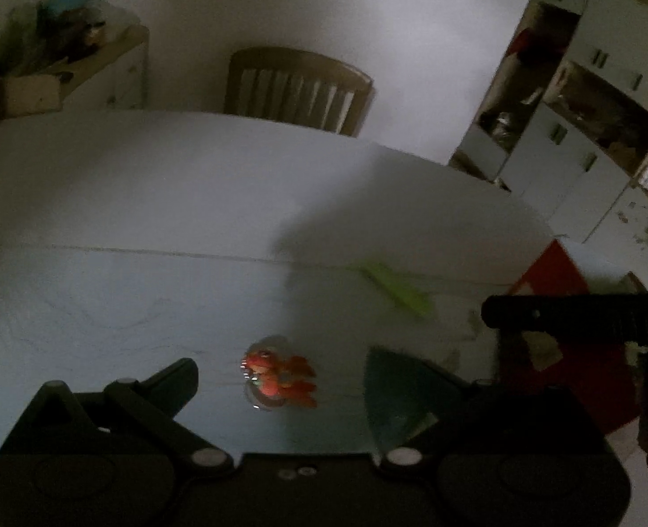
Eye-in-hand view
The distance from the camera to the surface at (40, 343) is 17.1 centimeters.
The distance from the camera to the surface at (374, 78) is 107.6 centimeters.
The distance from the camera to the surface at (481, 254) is 41.8 centimeters.
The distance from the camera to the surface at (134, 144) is 36.6 centimeters.
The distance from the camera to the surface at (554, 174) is 192.1 centimeters.
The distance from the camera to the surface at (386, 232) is 37.9 centimeters.
